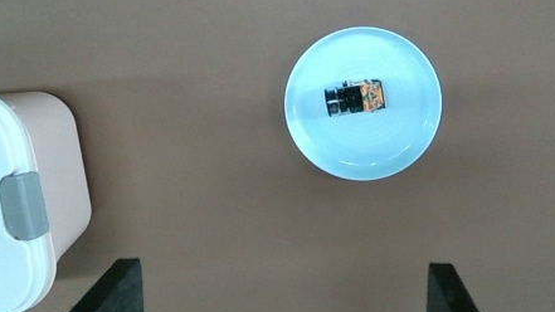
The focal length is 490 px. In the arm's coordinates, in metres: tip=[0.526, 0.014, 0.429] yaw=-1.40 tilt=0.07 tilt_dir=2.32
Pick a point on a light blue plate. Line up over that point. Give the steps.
Light blue plate: pixel (361, 146)
Spot straight below the gripper: (328, 93)
Error right in the image ≈ 0.039 m
Error up in the image ≈ -0.068 m
Image right, in the arm's axes = (cos(yaw), sin(yaw)) = (cos(-1.40), sin(-1.40)) = (0.170, -0.985)
Image up, in the arm's axes = (-sin(yaw), cos(yaw)) = (0.985, 0.170)
Move = error right × image right + error up × image up = 0.039 × (0.170, -0.985) + (-0.068) × (0.985, 0.170) = (-0.060, -0.050) m
Target = tip + move = (0.526, 0.014) + (-0.060, -0.050) = (0.466, -0.036) m
Length of the move = √((-0.060)² + (-0.050)²) = 0.078 m
Lined up to begin with (within 0.02 m)? 0.078 ≥ 0.02, so no
